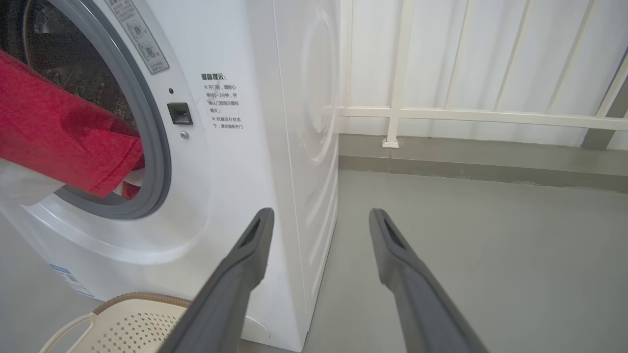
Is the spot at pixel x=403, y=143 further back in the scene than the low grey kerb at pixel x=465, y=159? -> Yes.
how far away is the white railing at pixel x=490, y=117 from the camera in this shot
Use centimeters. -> It's roughly 100.4 centimeters from the lens.
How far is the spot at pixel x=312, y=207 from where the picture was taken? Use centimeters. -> That's 41.8 centimeters.
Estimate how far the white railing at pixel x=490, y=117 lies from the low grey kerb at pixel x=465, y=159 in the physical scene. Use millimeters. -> Roughly 215 millimeters.
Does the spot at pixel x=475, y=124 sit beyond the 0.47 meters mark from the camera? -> Yes.
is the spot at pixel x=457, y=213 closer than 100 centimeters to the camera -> Yes.
